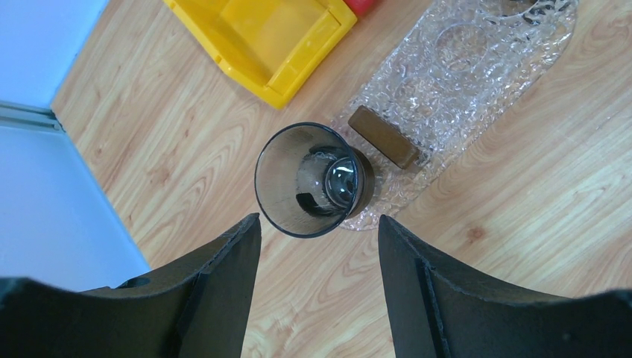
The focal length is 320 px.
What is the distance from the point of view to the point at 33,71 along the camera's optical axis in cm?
52.6

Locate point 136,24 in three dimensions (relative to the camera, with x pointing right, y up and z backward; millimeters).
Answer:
(-272, 230, -466)

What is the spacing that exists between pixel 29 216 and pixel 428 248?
56.0 cm

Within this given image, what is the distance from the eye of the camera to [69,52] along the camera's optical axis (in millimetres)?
536

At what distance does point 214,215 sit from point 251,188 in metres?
0.066

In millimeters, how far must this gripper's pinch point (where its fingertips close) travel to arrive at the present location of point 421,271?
69

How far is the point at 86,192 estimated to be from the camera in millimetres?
535

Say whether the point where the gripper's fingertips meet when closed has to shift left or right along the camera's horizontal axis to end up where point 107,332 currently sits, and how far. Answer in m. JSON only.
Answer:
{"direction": "left", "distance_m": 0.030}

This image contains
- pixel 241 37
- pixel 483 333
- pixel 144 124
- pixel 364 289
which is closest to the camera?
pixel 483 333

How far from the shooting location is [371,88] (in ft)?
1.066

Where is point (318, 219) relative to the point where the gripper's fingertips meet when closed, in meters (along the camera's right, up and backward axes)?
(-0.001, -0.013, -0.113)

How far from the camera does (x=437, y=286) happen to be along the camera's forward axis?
0.246 feet

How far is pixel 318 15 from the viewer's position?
0.349 metres

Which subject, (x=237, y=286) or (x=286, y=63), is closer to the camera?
(x=237, y=286)

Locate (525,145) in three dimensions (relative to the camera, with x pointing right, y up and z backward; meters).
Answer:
(0.174, 0.031, -0.274)

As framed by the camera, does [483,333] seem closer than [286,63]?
Yes

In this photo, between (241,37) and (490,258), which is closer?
(490,258)

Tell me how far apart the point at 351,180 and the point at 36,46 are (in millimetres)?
556

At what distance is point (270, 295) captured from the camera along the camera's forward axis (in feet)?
1.223

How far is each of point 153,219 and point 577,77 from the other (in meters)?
0.501

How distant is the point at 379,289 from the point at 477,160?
0.506 feet

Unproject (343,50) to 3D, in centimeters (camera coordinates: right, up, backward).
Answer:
(2.3, 13.9, -33.9)

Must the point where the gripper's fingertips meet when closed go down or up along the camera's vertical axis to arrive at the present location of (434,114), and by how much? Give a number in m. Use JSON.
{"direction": "up", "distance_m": 0.080}

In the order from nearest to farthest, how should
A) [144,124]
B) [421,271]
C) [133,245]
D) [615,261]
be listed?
[421,271] < [615,261] < [144,124] < [133,245]

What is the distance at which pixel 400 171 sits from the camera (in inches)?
12.31

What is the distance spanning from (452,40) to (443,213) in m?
0.160

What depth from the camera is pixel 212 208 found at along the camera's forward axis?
40.7 centimetres
